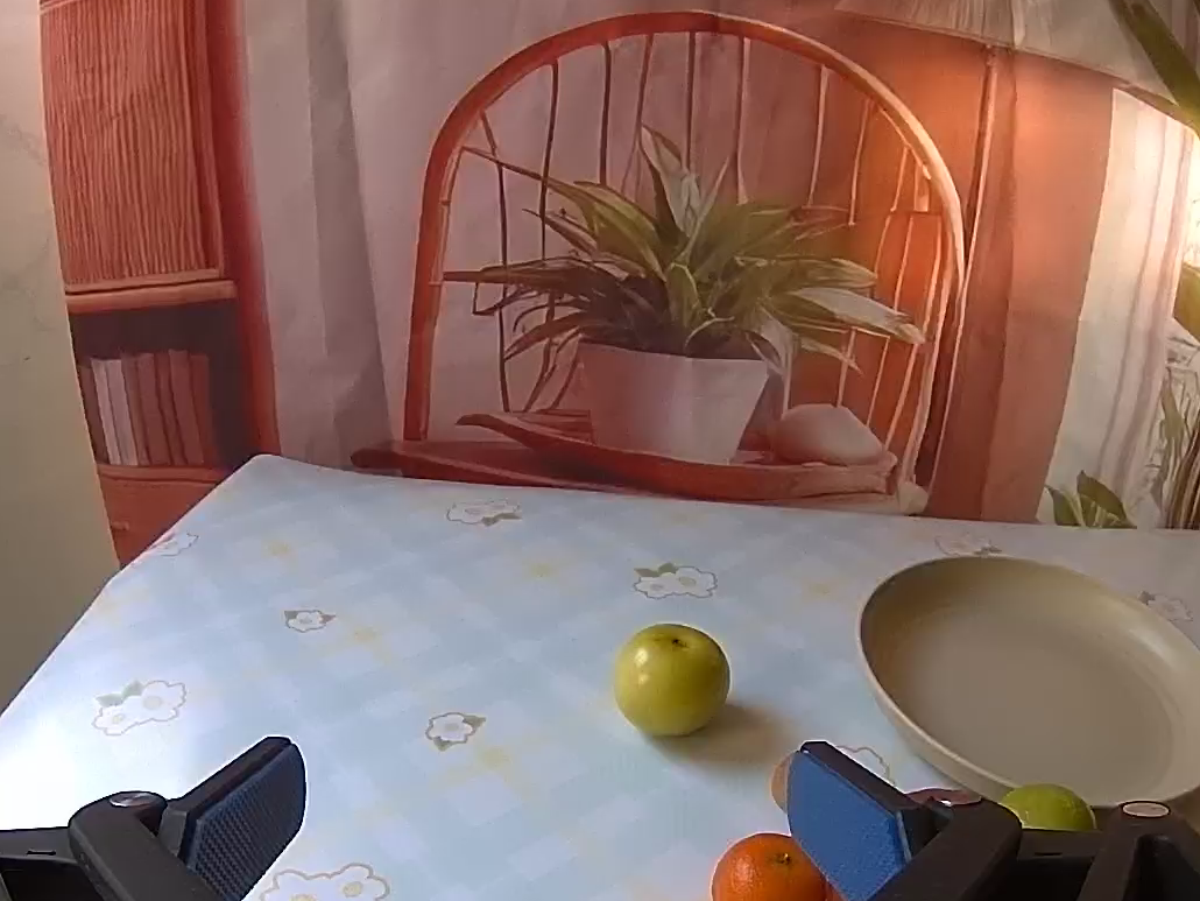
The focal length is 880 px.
Work out how far the cream plate at (1044,678) is from the lime at (1046,807).
1) 8 centimetres
2) 15 centimetres
3) 4 centimetres
=> 2) 15 centimetres
Is the width of the small green fruit at (671,678) above 6.1 centimetres?
1) Yes
2) No
=> 2) No
What's the range from the camera to the cream plate at (1044,678)?
1) 22 centimetres
2) 64 centimetres
3) 37 centimetres
4) 109 centimetres
=> 3) 37 centimetres
